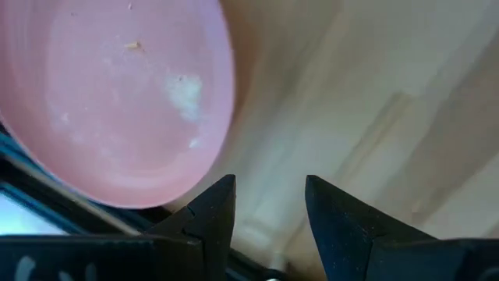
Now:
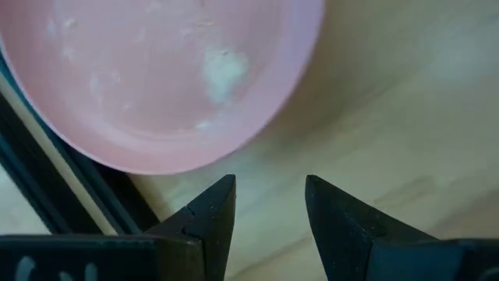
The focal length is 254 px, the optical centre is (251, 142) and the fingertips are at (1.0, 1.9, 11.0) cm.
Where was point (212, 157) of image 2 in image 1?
[206, 166]
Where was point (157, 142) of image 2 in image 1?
[165, 173]
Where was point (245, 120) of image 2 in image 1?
[217, 125]
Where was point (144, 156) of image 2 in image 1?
[160, 188]
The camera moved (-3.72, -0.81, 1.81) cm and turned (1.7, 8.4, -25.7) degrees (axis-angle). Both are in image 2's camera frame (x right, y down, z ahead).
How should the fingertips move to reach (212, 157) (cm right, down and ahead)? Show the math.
Same point in image 1: (206, 166)
Lens distortion: small
With the camera's turn undone = (206, 166) rotated by (-1.7, -8.4, 25.7) degrees = (159, 143)
Disparity in x = 159 - 212 = -53 px
Pixels from centre = 159 - 251 = -92 px
Depth = (focal length * move right - pixels from centre * move ahead) / disparity = (254 * (-3.72) - (-92) * 1.81) / (-53) = (-944.88 - (-166.52)) / (-53) = -778.36 / (-53) = 14.7 cm
Right of the camera = (x - centre x) * depth / focal length = (212 - 251) * 14.7 / 254 = -2.3 cm
Down from the camera = (y - centre y) * depth / focal length = (157 - 142) * 14.7 / 254 = 0.9 cm
From the fingertips = (right, down, depth) - fingertips = (-2.3, 0.9, 14.7) - (1.0, 1.9, 11.0) = (-3.3, -1.0, 3.7) cm
Between the fingers? no
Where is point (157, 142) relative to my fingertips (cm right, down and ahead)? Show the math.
Same point in image 1: (165, 173)
Lens distortion: small
With the camera's turn undone = (165, 173) rotated by (-1.7, -8.4, 25.7) degrees = (115, 131)
Disparity in x = 115 - 157 = -42 px
Pixels from centre = 115 - 251 = -136 px
Depth = (focal length * move right - pixels from centre * move ahead) / disparity = (254 * (-3.72) - (-136) * 1.81) / (-42) = (-944.88 - (-246.16)) / (-42) = -698.72 / (-42) = 16.6 cm
Right of the camera = (x - centre x) * depth / focal length = (157 - 251) * 16.6 / 254 = -6.1 cm
Down from the camera = (y - centre y) * depth / focal length = (142 - 142) * 16.6 / 254 = 0.0 cm
From the fingertips = (right, down, depth) - fingertips = (-6.1, 0.0, 16.6) - (1.0, 1.9, 11.0) = (-7.1, -1.9, 5.6) cm
Between the fingers? no
